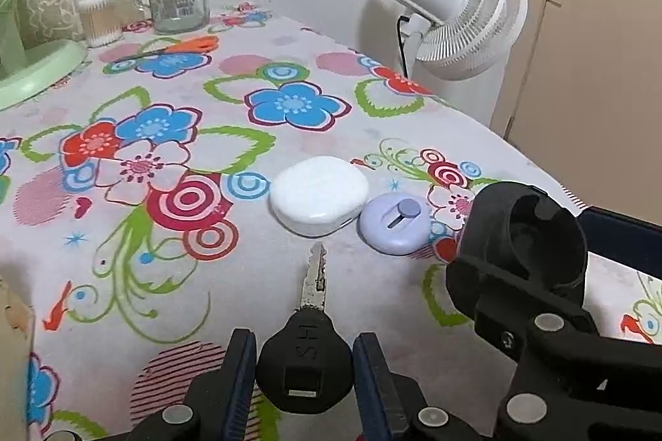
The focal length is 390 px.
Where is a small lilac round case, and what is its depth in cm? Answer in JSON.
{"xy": [395, 224], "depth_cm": 20.4}
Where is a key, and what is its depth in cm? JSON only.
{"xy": [306, 366], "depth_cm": 11.7}
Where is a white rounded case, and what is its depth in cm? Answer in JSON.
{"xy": [319, 195], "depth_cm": 20.5}
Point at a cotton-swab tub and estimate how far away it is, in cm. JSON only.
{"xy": [99, 18], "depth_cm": 42.3}
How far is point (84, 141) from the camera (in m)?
0.280
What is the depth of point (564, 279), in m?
0.109
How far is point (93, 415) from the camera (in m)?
0.141
